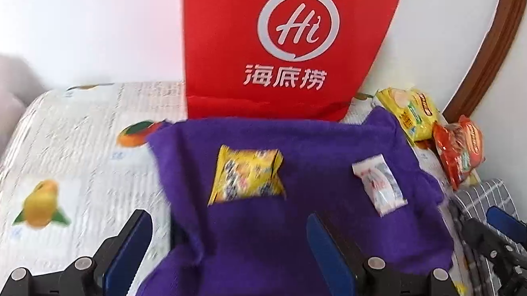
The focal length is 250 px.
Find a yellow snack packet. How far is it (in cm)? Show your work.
Pixel: (245, 173)
Endpoints: (244, 150), (246, 197)
Apparent size = √((246 - 244)² + (197 - 150)²) = 47 px
Actual size ≈ 4.8 cm
Depth = focal length · actual size / apparent size = 250 · 4.8 / 47 = 25.5 cm
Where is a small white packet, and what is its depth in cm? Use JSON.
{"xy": [381, 186], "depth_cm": 26.6}
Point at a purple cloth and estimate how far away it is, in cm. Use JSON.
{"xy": [245, 265], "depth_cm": 21.4}
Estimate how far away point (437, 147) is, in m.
0.327
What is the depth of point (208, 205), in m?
0.249
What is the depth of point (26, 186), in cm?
23.3
